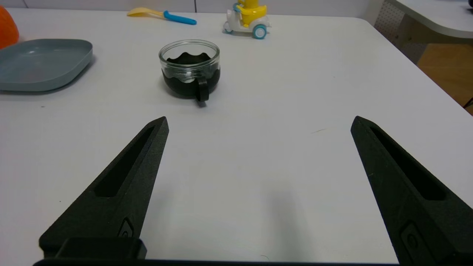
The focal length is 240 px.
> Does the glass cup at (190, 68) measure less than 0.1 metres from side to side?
yes
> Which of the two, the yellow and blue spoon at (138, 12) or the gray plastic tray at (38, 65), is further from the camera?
yellow and blue spoon
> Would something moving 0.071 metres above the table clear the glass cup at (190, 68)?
yes
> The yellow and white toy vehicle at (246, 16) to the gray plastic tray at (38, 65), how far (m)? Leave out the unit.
0.349
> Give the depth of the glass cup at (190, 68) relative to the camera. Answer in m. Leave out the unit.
0.280
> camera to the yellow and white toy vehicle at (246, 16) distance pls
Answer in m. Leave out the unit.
0.442
